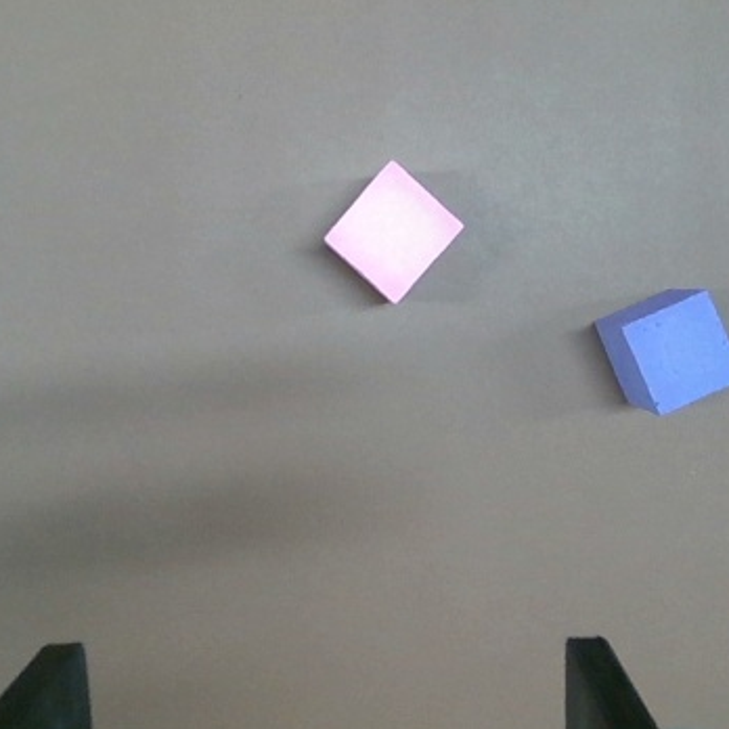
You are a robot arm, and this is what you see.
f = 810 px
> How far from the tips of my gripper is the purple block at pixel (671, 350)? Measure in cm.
38.5
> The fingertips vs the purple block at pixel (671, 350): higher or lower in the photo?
lower
